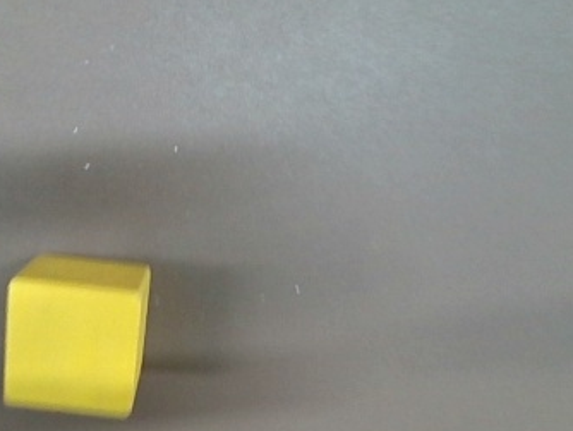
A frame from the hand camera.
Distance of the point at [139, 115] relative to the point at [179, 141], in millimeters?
20 millimeters

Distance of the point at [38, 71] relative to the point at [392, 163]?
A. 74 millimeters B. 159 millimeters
B

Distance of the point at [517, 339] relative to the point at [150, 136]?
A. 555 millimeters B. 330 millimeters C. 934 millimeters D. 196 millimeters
D

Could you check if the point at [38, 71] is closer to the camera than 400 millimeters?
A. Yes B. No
A

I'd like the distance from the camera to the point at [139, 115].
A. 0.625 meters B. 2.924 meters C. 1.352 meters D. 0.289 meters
D

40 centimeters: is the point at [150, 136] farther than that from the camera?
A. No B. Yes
A

